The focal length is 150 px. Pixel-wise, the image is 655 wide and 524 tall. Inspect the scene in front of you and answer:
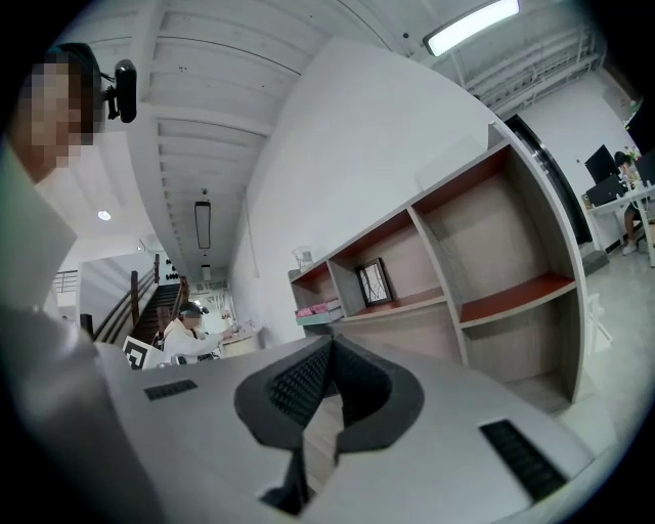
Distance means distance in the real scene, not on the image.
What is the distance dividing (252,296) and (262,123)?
1956 mm

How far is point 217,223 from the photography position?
2.30 m

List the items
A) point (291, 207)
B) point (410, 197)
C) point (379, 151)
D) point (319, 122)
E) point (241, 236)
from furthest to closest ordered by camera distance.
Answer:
point (241, 236)
point (291, 207)
point (319, 122)
point (379, 151)
point (410, 197)

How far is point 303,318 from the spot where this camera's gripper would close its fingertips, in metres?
0.53

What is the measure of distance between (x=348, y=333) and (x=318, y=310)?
222 millimetres

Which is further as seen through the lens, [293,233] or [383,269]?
[293,233]

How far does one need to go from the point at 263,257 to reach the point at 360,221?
3.765 ft

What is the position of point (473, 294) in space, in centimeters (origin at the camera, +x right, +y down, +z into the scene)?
(36.5, 8.6, 30.7)

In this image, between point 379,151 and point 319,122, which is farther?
point 319,122

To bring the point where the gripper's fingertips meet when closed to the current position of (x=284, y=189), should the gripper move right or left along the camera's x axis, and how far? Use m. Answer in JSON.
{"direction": "left", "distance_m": 0.324}

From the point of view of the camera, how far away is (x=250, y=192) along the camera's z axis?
1.74m

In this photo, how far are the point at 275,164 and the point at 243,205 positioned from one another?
4.116 feet

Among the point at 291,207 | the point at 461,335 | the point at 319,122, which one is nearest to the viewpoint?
the point at 461,335

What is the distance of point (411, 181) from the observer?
0.40m

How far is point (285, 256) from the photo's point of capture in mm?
1059

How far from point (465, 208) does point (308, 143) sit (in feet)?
2.82

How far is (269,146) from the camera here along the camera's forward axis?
123.2cm

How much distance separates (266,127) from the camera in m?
1.09

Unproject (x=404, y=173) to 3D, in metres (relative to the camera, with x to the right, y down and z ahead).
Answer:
(0.231, -0.271, 0.416)

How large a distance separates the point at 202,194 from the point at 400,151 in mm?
2416

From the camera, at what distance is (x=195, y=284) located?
3743 millimetres

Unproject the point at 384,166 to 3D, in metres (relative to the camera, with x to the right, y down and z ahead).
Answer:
(0.184, -0.323, 0.465)

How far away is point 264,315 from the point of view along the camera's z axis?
157.9cm

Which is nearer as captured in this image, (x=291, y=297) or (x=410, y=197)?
(x=410, y=197)

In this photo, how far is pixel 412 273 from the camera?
43.6cm

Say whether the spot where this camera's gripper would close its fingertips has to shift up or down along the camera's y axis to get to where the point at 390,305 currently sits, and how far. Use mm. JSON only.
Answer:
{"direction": "down", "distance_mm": 76}

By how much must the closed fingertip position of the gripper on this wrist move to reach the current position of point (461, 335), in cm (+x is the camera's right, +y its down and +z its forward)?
(26.8, 9.6, 13.0)
